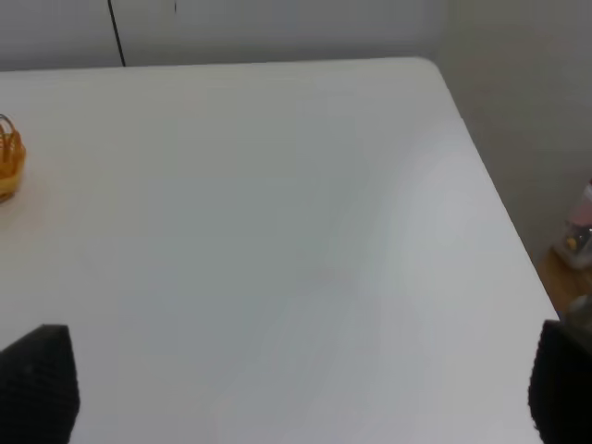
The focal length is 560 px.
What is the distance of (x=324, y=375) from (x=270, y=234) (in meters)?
0.15

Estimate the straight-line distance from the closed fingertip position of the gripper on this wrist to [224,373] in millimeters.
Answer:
312

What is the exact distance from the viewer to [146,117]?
24.88 inches

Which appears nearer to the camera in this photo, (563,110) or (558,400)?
(558,400)

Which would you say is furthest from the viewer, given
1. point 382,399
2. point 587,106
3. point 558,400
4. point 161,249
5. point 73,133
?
point 587,106

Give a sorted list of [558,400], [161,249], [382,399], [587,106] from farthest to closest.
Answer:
1. [587,106]
2. [161,249]
3. [382,399]
4. [558,400]

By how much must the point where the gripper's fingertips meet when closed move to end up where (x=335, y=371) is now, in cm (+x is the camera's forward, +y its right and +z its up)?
(29.7, 2.6, -7.8)

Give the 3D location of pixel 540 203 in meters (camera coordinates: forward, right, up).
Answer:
(1.017, 0.446, 0.041)

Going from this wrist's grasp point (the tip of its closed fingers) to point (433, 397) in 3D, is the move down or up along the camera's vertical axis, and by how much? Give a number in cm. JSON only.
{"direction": "down", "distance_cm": 9.2}

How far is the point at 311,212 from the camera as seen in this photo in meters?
0.53

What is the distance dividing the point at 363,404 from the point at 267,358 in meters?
0.08

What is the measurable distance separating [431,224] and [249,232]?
16.9 cm

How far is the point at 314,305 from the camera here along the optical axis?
0.46 m

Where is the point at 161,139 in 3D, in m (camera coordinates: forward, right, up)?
(0.605, -0.143, 0.093)

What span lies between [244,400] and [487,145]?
0.65m

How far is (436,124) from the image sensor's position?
0.62 metres

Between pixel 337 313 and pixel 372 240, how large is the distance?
3.35 inches

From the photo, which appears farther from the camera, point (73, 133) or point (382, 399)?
point (73, 133)

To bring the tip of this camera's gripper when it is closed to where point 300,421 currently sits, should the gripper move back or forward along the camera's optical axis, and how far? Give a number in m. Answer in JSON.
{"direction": "forward", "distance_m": 0.270}

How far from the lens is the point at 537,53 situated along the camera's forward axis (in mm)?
765

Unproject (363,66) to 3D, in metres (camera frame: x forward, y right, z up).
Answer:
(0.700, 0.086, 0.199)

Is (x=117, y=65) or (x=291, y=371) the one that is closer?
(x=291, y=371)

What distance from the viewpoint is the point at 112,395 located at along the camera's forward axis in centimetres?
40.3

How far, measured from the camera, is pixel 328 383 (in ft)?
1.34

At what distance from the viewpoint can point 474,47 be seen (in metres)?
0.75

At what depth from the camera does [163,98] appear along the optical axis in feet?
2.16

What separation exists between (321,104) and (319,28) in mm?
137
